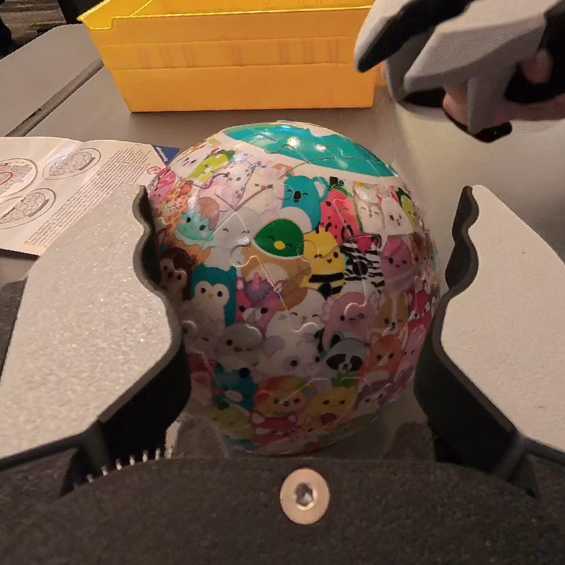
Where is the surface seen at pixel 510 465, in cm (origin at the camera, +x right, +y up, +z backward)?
(3.4, -2.6, -6.5)

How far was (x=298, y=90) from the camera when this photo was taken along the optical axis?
38.8 centimetres

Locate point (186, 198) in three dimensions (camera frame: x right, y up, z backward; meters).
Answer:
(-0.029, 0.027, -0.125)

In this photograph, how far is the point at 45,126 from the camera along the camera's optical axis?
43.6cm

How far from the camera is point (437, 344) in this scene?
0.245 ft

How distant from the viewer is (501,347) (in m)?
0.07

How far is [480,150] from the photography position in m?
0.33

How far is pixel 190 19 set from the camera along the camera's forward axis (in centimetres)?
34.1

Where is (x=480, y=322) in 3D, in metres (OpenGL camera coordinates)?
(0.037, -0.006, -0.078)

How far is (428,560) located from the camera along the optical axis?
0.05 meters

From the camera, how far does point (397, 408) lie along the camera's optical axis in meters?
0.21

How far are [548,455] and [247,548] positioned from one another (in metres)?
0.04

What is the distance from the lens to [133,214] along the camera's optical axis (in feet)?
0.35
